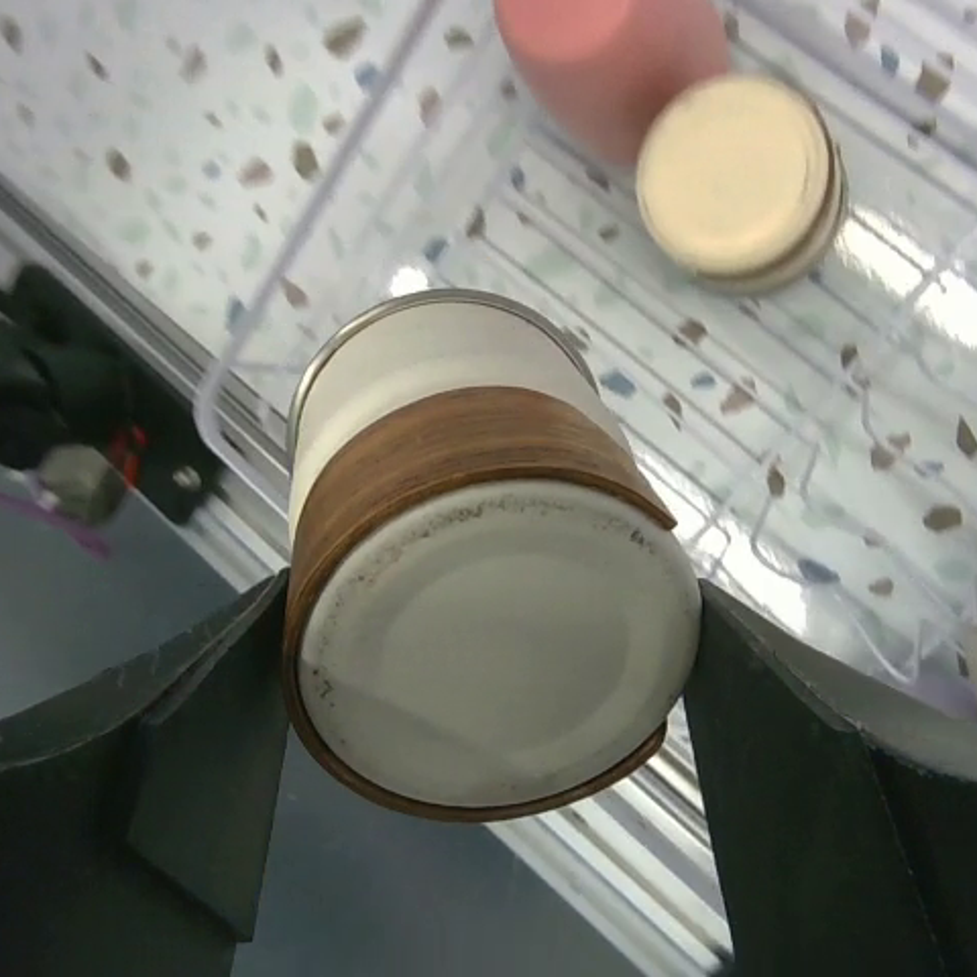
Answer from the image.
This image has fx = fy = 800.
how wide the held steel cup is?
1: 60 mm
2: 159 mm
3: 98 mm
1

How big is the held steel cup along its longest side?
1: 109 mm
2: 210 mm
1

Say the depth of the held steel cup.
1: 540 mm
2: 116 mm
3: 1163 mm
4: 250 mm
2

